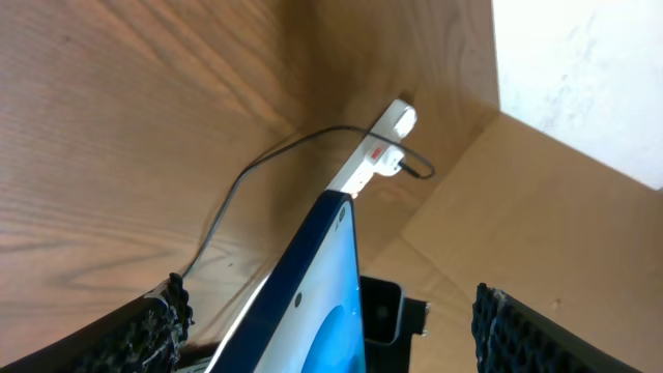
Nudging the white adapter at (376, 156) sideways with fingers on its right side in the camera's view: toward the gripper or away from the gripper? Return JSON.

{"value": "toward the gripper"}

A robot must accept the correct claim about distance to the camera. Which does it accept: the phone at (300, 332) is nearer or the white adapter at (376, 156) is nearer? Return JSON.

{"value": "the phone is nearer"}

